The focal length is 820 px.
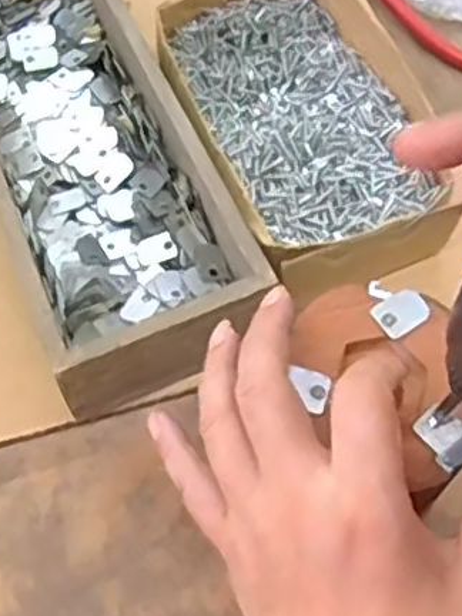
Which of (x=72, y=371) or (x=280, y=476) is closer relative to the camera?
(x=280, y=476)

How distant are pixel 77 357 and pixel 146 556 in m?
0.099

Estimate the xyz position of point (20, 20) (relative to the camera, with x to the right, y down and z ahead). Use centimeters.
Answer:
(-12.4, -16.9, 46.0)

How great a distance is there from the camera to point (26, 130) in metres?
0.430

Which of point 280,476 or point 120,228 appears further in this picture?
point 120,228

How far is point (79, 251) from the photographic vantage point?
1.276ft

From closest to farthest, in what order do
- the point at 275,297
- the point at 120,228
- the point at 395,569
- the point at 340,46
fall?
the point at 395,569
the point at 275,297
the point at 120,228
the point at 340,46

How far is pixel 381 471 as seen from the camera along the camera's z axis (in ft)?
0.843

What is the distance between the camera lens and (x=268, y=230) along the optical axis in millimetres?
381

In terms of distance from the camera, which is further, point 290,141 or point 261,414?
point 290,141

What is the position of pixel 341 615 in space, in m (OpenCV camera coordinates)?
(0.031, 0.087, 0.249)

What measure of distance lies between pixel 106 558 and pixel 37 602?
1.33 inches

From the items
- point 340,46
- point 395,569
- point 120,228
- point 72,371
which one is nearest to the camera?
point 395,569

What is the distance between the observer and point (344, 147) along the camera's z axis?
0.414 m

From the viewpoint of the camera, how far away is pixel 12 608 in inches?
14.22

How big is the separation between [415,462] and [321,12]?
0.277m

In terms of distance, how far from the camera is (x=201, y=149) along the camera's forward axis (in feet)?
1.241

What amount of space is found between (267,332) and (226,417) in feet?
0.104

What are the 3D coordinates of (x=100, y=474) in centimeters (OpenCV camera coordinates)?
(-6.1, 7.6, 38.6)

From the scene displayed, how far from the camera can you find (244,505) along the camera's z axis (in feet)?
0.903

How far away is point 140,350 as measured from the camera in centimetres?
34.2

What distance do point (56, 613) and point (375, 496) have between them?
0.576 ft

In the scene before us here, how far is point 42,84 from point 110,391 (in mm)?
189
